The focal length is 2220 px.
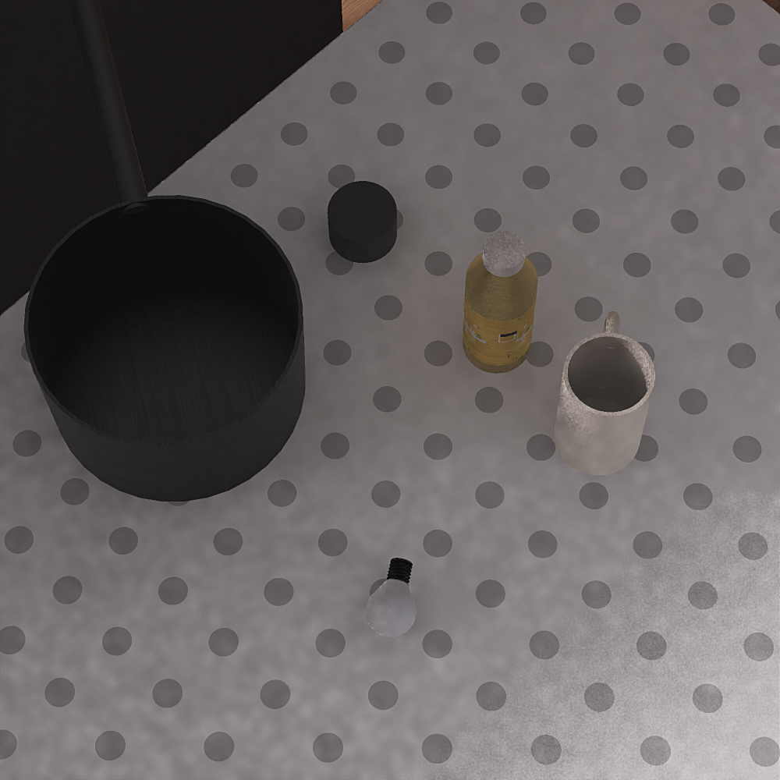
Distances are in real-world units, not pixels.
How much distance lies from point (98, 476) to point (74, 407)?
0.203ft

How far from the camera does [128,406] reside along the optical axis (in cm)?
168.4

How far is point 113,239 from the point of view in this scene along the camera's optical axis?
1.663 m

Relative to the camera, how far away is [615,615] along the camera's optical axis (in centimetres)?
161.8

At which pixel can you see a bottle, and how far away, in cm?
(499, 304), 159.6 cm

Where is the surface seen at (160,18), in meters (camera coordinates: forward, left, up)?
(2.250, 0.233, 0.376)

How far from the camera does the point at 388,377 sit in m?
1.697

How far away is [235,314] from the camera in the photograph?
1715 millimetres

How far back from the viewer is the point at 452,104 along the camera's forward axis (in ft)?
5.890

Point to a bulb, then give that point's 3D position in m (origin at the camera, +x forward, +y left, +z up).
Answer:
(393, 601), at (1.585, -0.003, -0.151)

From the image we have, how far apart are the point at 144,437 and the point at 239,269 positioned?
0.149 meters

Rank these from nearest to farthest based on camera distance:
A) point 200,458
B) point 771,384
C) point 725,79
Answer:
1. point 200,458
2. point 771,384
3. point 725,79

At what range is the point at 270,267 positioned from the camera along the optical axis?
165.6 cm

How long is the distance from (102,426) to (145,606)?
0.481ft

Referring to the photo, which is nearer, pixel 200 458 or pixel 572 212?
pixel 200 458

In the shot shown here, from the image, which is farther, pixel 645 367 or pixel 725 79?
pixel 725 79

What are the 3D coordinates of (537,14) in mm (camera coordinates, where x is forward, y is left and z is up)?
(1830, -121, 309)

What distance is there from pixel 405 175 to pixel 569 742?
1.561ft

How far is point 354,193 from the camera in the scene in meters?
1.723
